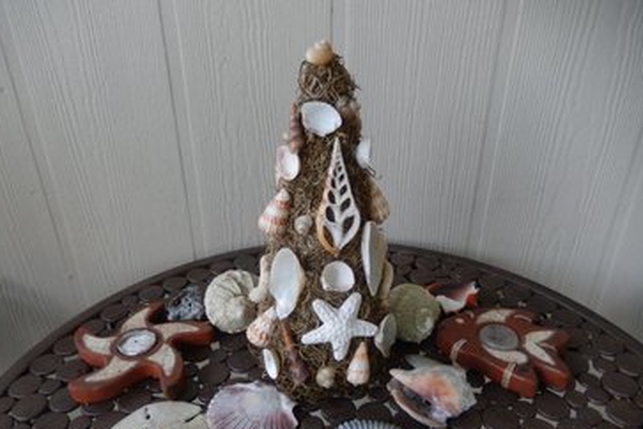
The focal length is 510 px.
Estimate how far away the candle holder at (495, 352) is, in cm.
49.9
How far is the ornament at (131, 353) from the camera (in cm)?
55.6
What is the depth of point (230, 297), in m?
0.562
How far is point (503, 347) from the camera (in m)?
0.486
